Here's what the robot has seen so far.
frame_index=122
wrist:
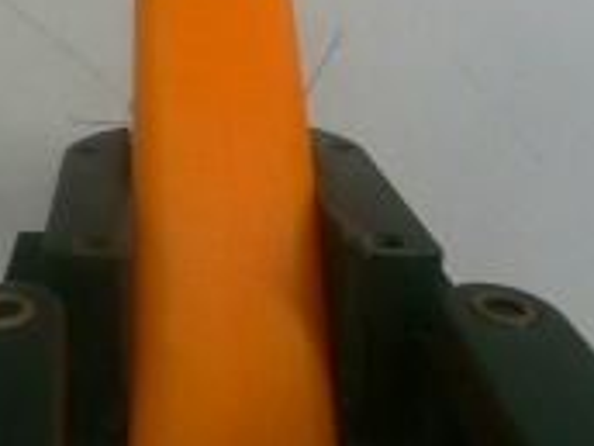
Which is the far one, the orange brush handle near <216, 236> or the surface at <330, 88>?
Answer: surface at <330, 88>
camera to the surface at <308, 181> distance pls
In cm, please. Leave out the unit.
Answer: 9.4
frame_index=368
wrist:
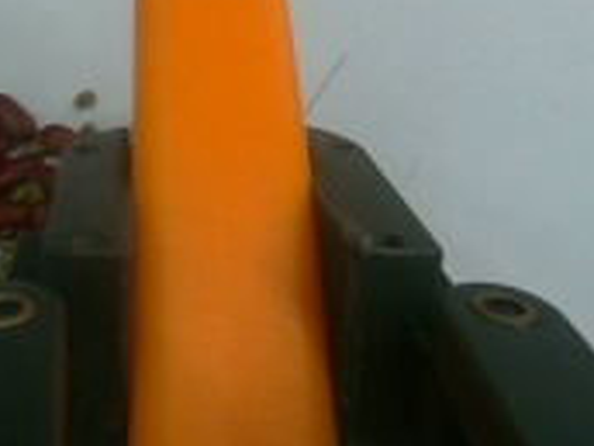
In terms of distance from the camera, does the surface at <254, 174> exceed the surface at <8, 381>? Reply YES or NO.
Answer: YES
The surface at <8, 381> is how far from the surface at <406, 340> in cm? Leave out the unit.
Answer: 4.1
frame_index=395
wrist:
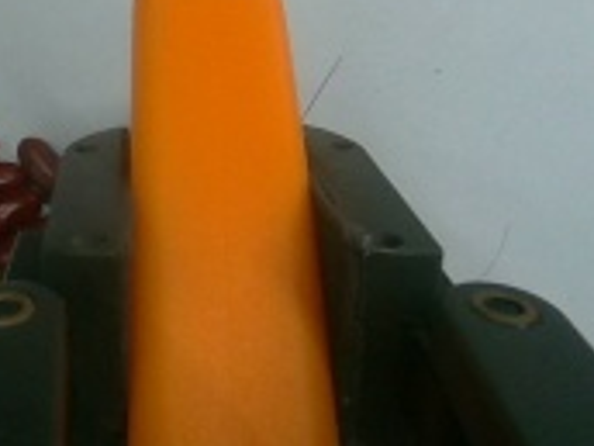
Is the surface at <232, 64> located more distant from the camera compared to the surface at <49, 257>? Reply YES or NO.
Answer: YES
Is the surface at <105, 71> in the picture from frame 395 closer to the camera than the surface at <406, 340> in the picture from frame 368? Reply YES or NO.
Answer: NO
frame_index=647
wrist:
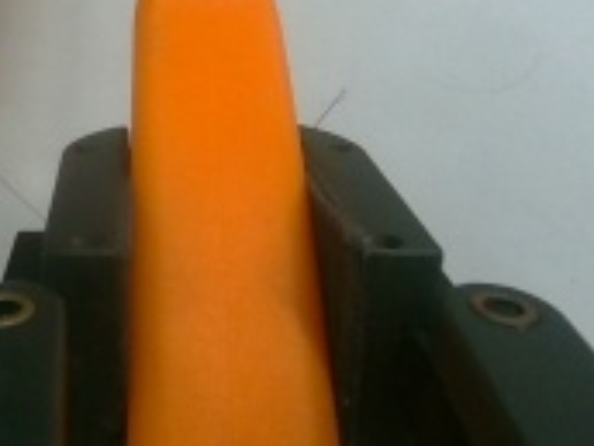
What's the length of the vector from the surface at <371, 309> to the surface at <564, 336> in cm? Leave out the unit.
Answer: 1.7
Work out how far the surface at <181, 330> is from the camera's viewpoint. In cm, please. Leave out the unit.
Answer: 8.1
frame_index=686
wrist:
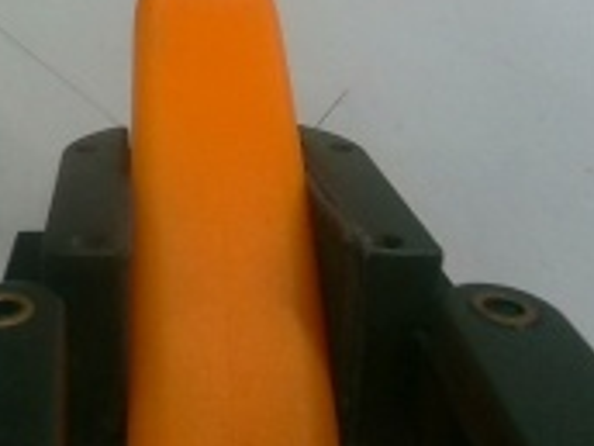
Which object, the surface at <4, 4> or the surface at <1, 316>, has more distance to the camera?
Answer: surface at <4, 4>
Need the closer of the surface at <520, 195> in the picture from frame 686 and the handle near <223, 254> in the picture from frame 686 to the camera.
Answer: handle near <223, 254> in the picture from frame 686
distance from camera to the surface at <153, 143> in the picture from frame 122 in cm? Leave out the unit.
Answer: 9.2
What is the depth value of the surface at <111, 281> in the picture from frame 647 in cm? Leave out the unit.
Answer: 7.6
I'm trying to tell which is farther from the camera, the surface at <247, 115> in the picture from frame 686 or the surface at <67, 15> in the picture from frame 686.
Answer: surface at <67, 15> in the picture from frame 686
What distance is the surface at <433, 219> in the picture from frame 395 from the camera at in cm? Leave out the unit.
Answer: 17.9
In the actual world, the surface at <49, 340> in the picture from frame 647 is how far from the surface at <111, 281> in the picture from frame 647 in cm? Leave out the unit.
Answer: 1.2
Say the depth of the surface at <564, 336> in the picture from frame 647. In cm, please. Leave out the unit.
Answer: 7.4
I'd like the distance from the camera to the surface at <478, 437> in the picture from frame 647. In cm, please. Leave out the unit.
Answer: 6.7
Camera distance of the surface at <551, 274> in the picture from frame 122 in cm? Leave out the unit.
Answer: 22.2
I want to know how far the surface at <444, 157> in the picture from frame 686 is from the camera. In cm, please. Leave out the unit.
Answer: 23.7
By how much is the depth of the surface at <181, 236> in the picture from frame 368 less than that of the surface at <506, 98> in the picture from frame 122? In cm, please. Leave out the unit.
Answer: 16.0
